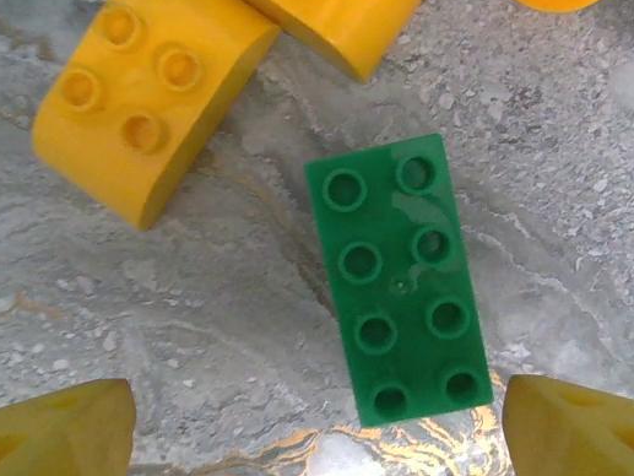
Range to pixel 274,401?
0.133 meters
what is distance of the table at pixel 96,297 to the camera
0.130 meters
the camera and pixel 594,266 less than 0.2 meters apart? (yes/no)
yes
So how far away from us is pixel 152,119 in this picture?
0.102 meters
